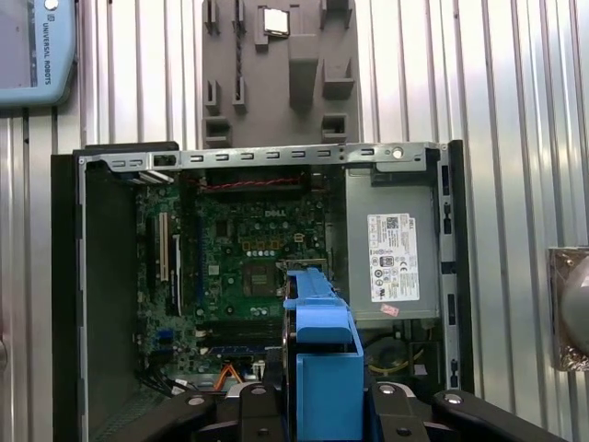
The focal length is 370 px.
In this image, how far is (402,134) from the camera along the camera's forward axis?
1.614 feet

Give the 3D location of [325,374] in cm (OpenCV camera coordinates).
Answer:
(1.1, 4.8, 11.7)

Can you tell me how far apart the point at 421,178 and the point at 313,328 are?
0.799 feet

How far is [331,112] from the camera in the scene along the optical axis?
19.11 inches

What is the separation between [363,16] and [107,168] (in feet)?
1.293

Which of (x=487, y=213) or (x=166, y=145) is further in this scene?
(x=487, y=213)

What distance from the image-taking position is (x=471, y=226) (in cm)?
48.6

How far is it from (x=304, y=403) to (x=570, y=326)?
497 millimetres

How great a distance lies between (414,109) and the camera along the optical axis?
0.493 m

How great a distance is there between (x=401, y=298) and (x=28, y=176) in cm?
50.7

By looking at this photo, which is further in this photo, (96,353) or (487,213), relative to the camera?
(487,213)

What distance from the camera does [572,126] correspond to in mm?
489

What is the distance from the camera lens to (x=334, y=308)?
0.436 feet

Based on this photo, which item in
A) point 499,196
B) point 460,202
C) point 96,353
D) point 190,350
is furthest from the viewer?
point 499,196

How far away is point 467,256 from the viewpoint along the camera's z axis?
31.0 cm

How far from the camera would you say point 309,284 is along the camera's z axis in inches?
7.15

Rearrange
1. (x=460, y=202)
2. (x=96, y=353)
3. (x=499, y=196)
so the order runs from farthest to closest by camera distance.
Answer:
1. (x=499, y=196)
2. (x=96, y=353)
3. (x=460, y=202)

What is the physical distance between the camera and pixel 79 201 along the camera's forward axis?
0.319 metres

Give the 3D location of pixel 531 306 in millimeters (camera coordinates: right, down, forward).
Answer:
(318, 108, 480)

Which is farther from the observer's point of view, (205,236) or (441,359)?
(205,236)

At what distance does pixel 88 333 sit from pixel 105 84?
35.0 cm

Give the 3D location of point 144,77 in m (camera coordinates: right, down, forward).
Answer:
(-0.203, -0.203, 0.499)

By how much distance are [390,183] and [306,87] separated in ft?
0.559
